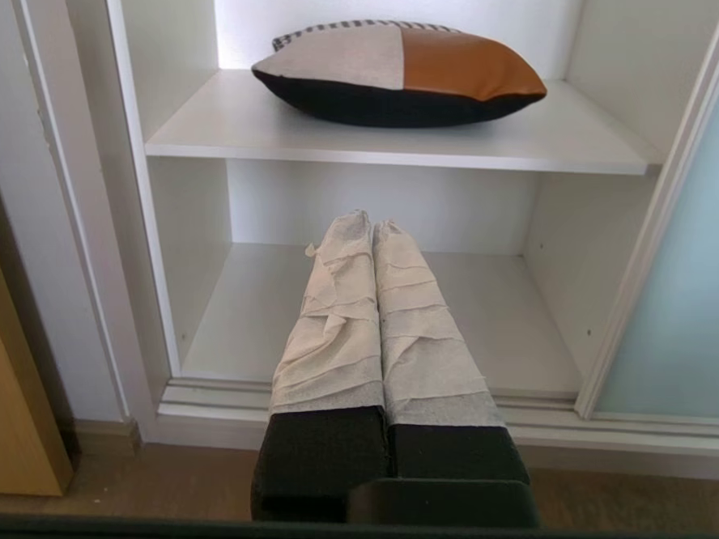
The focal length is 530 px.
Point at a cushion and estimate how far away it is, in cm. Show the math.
Pixel: (367, 72)
Opposite edges: (252, 69), (540, 79)
Size in pixels = √((540 − 252)² + (79 − 69)²) = 288 px
Real size ≈ 38.2 cm
Depth = focal length × real size ÷ size in pixels = 530 × 38.2 ÷ 288 = 70.3 cm
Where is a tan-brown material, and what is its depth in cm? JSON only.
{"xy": [461, 64], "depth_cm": 71.5}
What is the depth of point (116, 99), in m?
0.647
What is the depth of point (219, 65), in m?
1.051
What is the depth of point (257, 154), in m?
0.706
